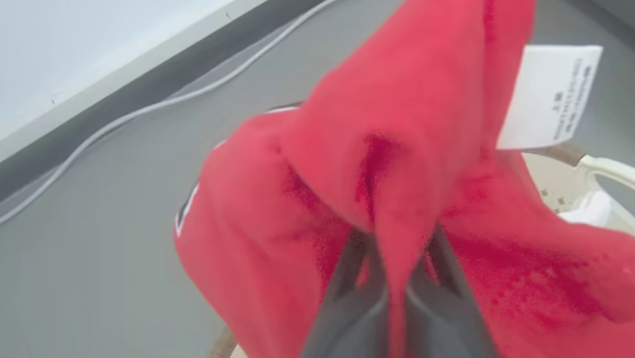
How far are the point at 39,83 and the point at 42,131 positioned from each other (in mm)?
57

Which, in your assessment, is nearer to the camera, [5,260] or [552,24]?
[552,24]

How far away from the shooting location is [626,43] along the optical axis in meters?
0.512

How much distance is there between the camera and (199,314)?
50.7 centimetres

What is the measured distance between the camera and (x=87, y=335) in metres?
0.531

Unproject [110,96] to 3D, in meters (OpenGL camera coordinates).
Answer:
(-0.242, 0.098, -0.639)

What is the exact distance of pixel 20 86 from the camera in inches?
23.18

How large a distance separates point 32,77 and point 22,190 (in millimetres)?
143

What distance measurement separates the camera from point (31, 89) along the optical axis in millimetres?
597

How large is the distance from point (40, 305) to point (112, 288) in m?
0.081

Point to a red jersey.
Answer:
(487, 224)

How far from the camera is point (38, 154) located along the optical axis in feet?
2.112

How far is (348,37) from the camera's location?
63.7cm

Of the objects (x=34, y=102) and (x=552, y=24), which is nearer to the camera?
(x=552, y=24)

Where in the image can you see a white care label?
[548,95]

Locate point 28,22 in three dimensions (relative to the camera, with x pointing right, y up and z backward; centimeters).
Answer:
(-28.6, 15.6, -54.5)

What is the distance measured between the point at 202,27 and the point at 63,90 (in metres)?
0.170

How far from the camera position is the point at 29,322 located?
55.6 centimetres
